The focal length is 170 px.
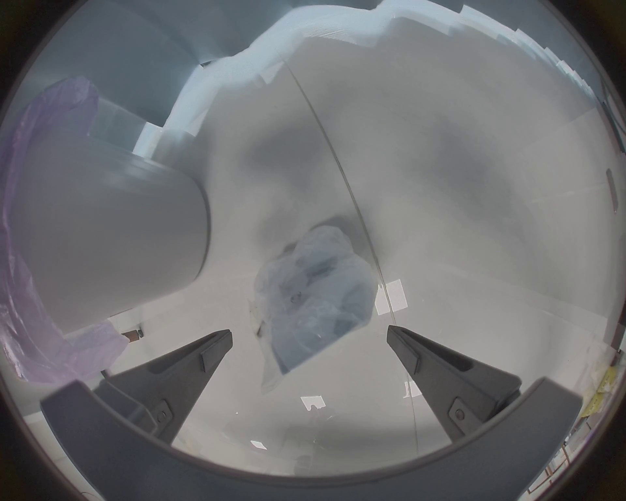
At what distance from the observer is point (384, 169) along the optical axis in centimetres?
14.5

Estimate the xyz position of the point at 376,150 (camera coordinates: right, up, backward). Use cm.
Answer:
(6.4, 10.0, -14.5)

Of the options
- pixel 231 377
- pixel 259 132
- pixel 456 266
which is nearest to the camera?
pixel 456 266

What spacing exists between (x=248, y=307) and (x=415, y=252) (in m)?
0.195

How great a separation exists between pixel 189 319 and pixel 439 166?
15.47 inches

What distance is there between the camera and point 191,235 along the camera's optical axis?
163 millimetres

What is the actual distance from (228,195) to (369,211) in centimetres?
16.5

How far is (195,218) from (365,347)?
24.0 centimetres

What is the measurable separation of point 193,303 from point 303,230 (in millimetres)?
207

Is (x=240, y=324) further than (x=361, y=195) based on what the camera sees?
Yes

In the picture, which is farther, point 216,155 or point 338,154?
point 216,155

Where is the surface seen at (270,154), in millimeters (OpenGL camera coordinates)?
(-48, 111, -173)

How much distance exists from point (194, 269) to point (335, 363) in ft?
0.681

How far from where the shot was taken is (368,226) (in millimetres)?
154

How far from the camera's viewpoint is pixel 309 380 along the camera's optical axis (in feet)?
0.594

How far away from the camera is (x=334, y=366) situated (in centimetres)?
17.2

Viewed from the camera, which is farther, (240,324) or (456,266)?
(240,324)

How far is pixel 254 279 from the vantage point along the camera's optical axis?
0.189m

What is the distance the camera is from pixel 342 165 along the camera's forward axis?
155 mm

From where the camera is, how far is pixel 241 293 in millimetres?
195

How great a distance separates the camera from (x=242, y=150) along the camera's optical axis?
0.182 metres

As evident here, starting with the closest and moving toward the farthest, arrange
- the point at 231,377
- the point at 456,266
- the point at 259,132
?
1. the point at 456,266
2. the point at 259,132
3. the point at 231,377

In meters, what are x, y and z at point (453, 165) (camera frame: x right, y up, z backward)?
(0.142, 0.087, -0.126)
